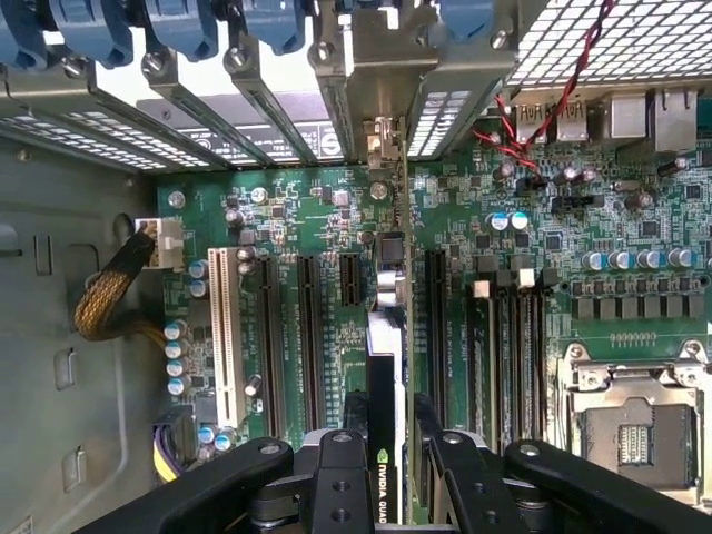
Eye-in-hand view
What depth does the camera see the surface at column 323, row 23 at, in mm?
98 millimeters
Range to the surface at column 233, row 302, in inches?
8.2 inches
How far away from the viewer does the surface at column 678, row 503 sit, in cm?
8.1 centimeters
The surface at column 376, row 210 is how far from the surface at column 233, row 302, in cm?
8.1 centimeters
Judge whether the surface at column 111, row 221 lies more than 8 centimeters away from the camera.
yes
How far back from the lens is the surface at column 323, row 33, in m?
0.099 meters
